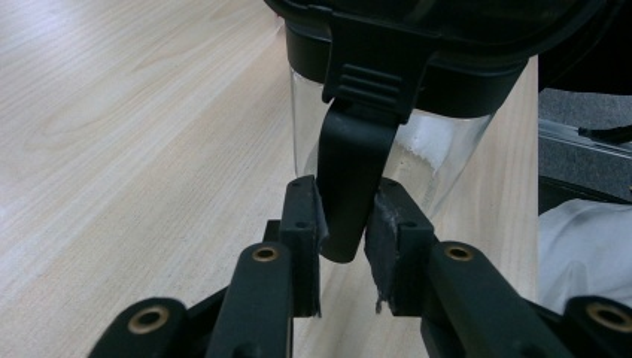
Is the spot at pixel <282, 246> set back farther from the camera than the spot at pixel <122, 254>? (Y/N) N
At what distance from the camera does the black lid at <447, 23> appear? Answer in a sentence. The camera sees the black lid at <447, 23> at a depth of 74 mm.
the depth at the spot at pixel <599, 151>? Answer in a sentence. The z-distance from the camera to the spot at pixel <599, 151> is 1025 mm.
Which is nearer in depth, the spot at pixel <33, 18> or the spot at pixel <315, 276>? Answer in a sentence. For the spot at pixel <33, 18> versus the spot at pixel <315, 276>, closer to the camera is the spot at pixel <315, 276>.
